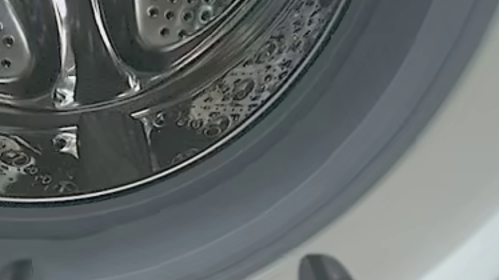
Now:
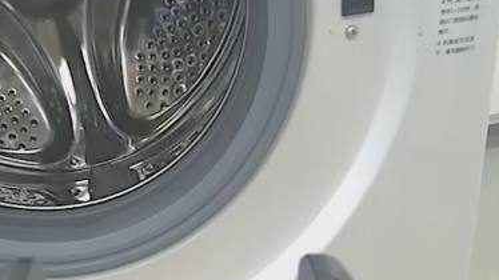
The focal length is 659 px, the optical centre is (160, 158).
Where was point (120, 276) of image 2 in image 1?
out of view
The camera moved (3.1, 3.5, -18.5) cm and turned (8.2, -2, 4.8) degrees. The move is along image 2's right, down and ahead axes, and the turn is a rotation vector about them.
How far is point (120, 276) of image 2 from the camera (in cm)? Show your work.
Same point in image 1: out of view, so can't triangulate
Estimated depth ~ 46.4 cm
